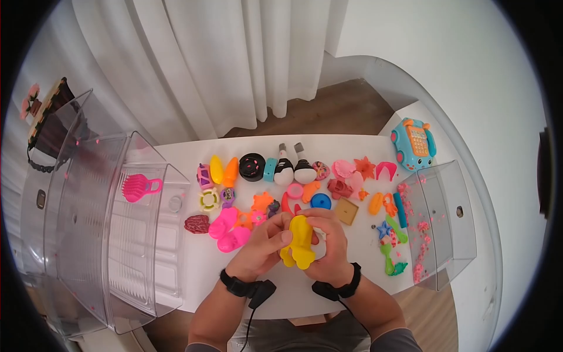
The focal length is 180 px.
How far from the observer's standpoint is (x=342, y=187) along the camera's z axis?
429 mm

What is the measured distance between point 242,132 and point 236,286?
1041 mm

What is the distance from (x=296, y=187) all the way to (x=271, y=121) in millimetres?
997

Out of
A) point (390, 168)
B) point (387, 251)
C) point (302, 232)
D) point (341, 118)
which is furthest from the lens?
point (341, 118)

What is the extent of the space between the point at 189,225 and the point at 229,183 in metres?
0.144

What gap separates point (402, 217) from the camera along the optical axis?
39.6 cm

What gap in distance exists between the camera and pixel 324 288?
1.016 ft

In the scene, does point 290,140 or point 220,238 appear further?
point 290,140

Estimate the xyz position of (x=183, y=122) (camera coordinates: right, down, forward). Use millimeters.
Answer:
(-418, -232, 711)

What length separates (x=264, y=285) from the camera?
294 mm

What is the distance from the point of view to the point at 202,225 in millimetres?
393

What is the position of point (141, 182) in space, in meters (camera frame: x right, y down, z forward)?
(-0.273, 0.018, 0.290)

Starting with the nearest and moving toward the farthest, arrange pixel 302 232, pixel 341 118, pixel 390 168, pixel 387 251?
1. pixel 302 232
2. pixel 387 251
3. pixel 390 168
4. pixel 341 118

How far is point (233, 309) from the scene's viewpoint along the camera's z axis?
0.270 metres

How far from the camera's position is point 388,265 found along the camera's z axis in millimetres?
353

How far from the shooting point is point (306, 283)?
1.067 ft

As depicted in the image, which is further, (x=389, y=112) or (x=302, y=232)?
(x=389, y=112)

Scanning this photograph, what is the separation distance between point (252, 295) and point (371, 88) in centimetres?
182.2

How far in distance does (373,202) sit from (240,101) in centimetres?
68.7

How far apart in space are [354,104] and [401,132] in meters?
1.085

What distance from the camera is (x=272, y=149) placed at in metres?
0.465

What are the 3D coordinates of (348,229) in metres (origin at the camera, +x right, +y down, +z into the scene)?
(0.172, 0.133, 0.393)

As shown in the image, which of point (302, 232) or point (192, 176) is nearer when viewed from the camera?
point (302, 232)
